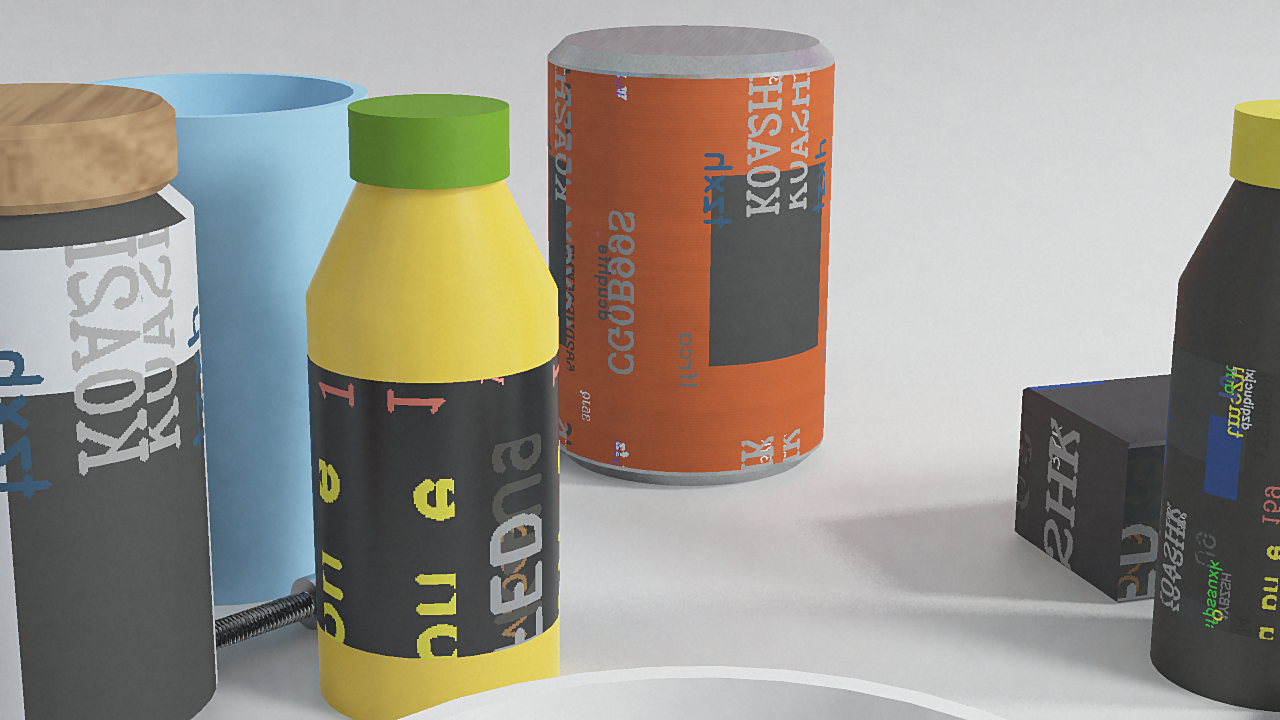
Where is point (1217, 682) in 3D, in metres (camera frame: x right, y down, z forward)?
(0.114, 0.064, 0.416)

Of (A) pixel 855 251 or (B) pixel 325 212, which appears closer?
(B) pixel 325 212

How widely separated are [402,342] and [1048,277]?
0.436 m

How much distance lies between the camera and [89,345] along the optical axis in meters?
0.360

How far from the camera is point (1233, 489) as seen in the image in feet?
1.331

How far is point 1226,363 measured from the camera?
40.2 centimetres

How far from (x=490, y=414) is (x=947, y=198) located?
55.8 centimetres

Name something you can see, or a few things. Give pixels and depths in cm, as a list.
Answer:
- can [690,249]: 52.1 cm

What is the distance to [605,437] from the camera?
54.2cm

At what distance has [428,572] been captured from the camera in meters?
0.393

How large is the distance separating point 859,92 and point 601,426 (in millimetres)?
717

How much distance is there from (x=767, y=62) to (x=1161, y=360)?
21.0 centimetres

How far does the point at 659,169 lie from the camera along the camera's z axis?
0.517 m

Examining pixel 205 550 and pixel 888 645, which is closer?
pixel 205 550

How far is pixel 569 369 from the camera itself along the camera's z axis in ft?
1.795

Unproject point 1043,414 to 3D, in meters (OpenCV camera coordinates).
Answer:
(0.094, 0.013, 0.491)

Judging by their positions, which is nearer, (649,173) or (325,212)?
(325,212)

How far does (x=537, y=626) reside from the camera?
40.8 cm
